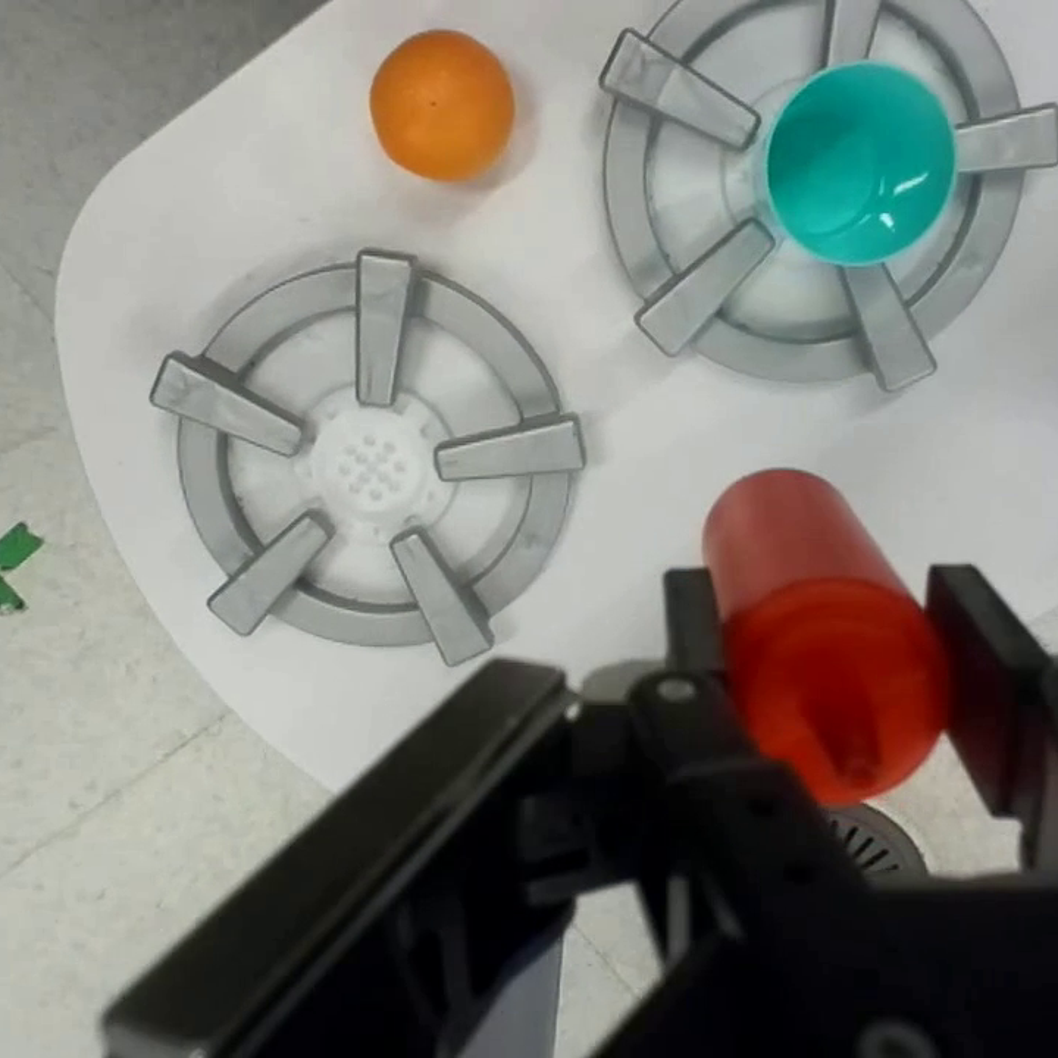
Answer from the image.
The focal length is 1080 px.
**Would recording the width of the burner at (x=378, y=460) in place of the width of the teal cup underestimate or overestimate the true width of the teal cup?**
overestimate

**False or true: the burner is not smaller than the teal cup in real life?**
true

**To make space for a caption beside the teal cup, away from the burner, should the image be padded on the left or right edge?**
right

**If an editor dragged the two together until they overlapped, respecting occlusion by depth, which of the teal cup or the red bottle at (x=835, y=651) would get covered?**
the teal cup

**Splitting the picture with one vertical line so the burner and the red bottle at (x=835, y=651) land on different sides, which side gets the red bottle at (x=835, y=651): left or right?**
right

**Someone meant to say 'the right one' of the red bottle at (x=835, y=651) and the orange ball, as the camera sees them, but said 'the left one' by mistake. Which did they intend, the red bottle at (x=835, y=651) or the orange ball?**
the red bottle

